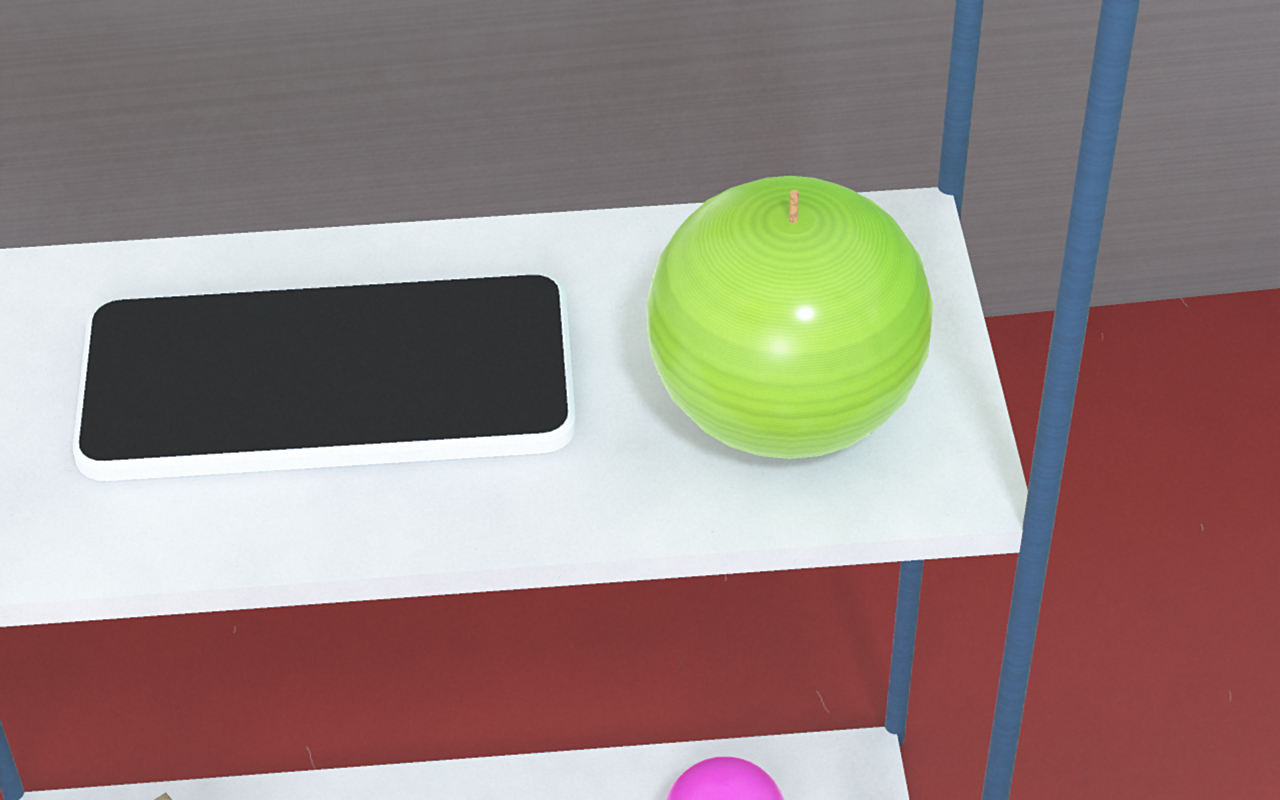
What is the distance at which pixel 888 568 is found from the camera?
112.4cm

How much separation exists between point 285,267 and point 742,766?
0.299 m

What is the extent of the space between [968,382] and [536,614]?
0.383 m

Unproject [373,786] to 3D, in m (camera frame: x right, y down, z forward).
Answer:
(-0.111, 0.160, 1.035)

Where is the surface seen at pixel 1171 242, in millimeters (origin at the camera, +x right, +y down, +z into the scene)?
(258, -76, 1212)

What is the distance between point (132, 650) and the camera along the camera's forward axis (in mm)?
1098

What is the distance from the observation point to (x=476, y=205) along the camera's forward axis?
113.9cm

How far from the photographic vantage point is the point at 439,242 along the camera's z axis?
32.14 inches

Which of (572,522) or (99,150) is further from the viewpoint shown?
(99,150)

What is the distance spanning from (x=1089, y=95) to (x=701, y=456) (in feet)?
0.629

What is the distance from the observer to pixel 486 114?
1.101 metres

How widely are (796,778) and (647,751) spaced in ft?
0.208

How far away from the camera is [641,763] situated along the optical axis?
1041mm

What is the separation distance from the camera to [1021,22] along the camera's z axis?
1101 millimetres

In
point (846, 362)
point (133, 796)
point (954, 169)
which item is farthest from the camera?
point (133, 796)

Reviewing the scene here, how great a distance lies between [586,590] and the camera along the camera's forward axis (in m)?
1.118

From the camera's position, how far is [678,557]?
72.4 cm

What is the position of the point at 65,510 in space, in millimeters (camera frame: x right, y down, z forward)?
(-170, 33, 739)

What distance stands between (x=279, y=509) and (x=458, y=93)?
0.390 meters

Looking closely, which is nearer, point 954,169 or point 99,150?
point 954,169

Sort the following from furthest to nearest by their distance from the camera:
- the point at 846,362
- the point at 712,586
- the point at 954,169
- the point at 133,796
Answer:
1. the point at 712,586
2. the point at 133,796
3. the point at 954,169
4. the point at 846,362

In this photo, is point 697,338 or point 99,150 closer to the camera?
point 697,338

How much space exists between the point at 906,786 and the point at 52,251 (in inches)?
16.76
